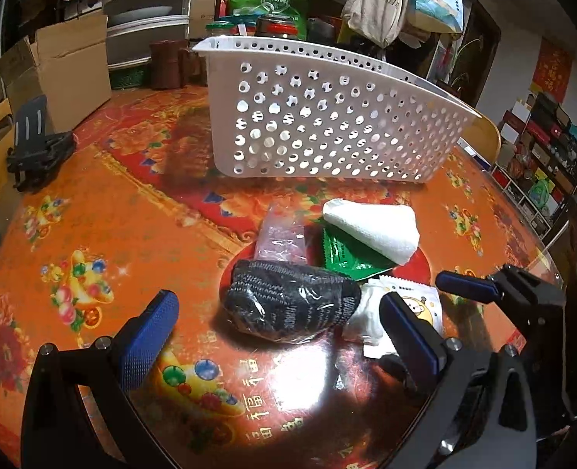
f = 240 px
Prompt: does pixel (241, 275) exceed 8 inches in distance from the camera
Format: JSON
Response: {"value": false}

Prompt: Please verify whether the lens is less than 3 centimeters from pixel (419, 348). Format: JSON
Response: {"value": false}

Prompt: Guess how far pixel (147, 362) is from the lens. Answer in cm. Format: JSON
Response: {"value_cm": 7.3}

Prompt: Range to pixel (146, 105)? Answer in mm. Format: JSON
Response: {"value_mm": 321}

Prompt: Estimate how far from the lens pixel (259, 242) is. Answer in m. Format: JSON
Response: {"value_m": 0.162}

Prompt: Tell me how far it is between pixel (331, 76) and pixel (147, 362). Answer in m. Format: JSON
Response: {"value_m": 0.193}

